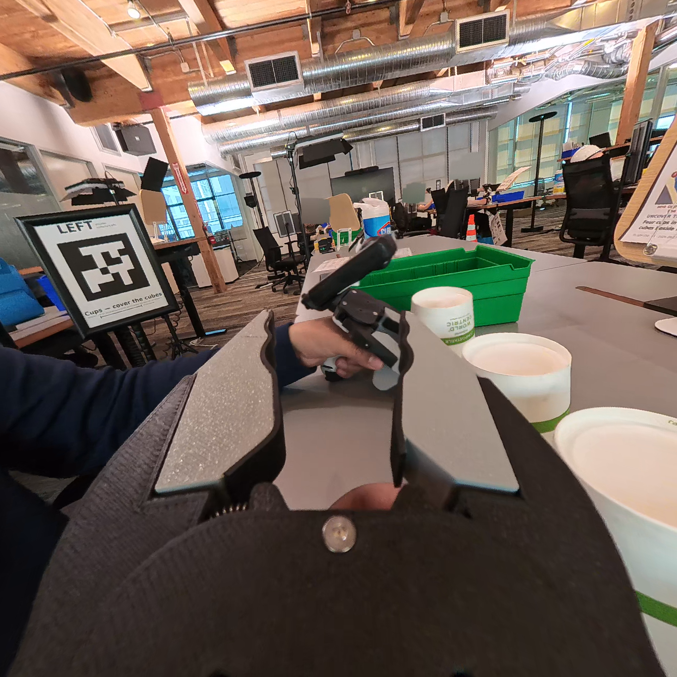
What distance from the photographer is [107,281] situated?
77.7cm

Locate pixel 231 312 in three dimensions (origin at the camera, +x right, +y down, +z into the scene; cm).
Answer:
(-145.5, -34.9, 387.5)

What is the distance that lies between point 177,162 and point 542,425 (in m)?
5.546

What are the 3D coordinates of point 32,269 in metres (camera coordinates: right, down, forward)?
(-1.997, -0.447, 1.853)

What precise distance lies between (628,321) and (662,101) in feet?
25.694

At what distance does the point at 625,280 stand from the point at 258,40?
518.2 centimetres

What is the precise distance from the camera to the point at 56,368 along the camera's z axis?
341mm

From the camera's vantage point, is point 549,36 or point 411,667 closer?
point 411,667

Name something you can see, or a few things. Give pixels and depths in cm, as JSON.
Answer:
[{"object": "green bin", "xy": [487, 278], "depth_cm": 43.7}, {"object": "grey worktop", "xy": [599, 321], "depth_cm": 43.1}]

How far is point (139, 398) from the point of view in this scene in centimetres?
35.5

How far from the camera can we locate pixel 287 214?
153.09 inches

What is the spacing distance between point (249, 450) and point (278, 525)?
2.1 centimetres

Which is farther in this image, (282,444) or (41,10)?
(41,10)

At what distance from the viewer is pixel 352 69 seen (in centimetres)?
370.1

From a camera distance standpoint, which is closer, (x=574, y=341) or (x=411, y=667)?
(x=411, y=667)

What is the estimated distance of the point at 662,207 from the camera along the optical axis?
1.119ft

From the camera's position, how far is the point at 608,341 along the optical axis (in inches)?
14.87

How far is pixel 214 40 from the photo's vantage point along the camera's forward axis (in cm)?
354.8
